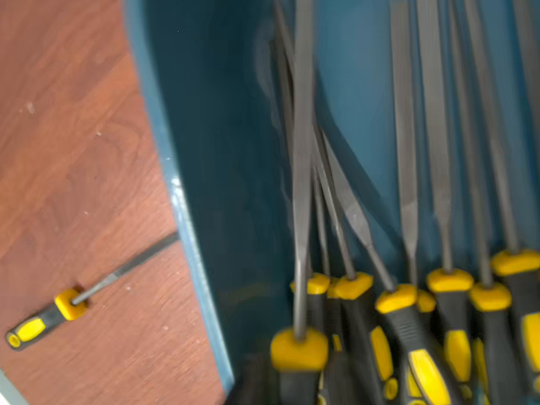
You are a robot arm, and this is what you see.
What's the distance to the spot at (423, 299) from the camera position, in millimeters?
120
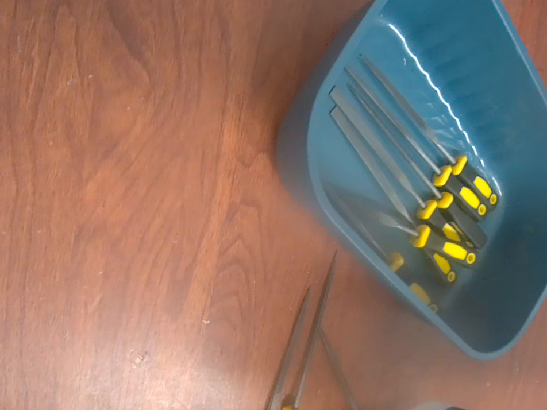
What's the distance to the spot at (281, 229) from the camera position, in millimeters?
273
